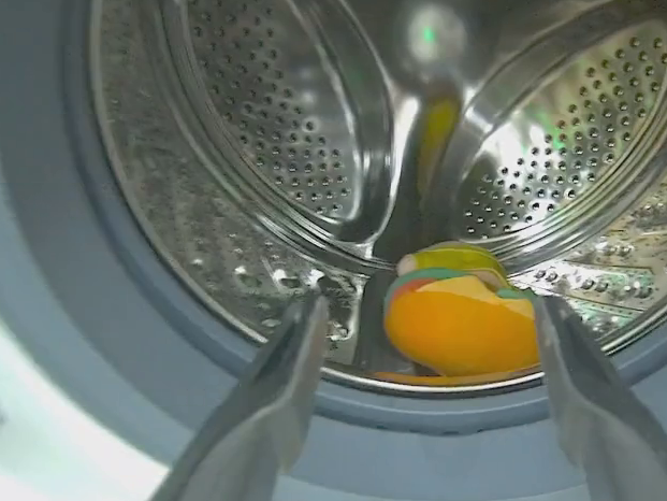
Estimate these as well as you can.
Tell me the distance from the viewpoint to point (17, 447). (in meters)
0.256
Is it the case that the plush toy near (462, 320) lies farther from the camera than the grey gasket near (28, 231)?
yep
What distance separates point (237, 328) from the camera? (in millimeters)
316
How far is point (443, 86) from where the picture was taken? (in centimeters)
53.1
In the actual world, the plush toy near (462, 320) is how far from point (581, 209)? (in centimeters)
24.1
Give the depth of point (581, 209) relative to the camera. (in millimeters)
548
